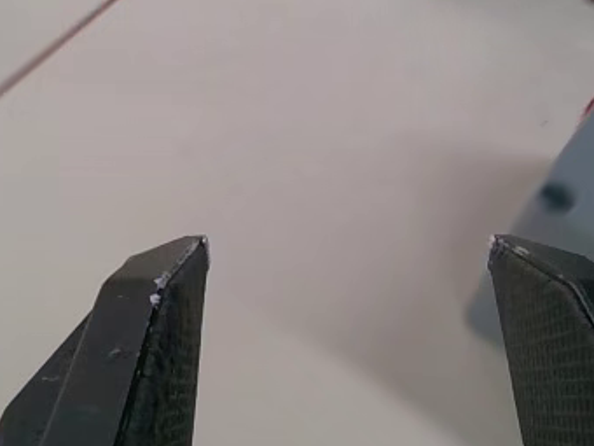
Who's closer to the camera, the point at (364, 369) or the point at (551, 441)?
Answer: the point at (551, 441)
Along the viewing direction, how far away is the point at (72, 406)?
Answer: 62 mm
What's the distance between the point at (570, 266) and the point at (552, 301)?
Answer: 6 mm
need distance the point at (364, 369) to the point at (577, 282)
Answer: 102 mm
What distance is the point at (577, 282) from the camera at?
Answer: 76 mm
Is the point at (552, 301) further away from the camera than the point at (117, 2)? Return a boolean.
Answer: false
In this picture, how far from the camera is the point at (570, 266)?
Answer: 82 mm
